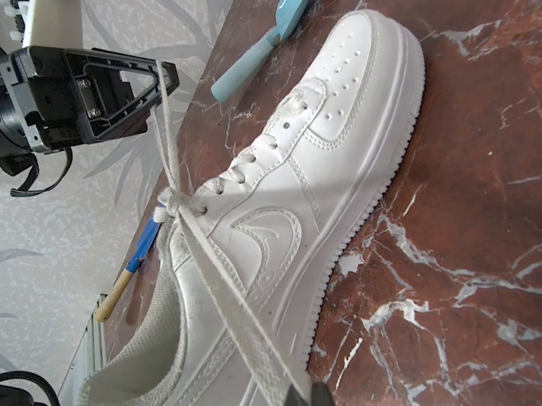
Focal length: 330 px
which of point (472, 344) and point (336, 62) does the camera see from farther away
point (336, 62)
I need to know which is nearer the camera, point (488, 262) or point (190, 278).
point (488, 262)
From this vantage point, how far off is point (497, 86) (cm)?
16.8
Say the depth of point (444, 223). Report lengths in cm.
16.8
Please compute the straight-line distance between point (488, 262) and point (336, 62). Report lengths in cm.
12.9
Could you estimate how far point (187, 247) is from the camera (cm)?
17.7
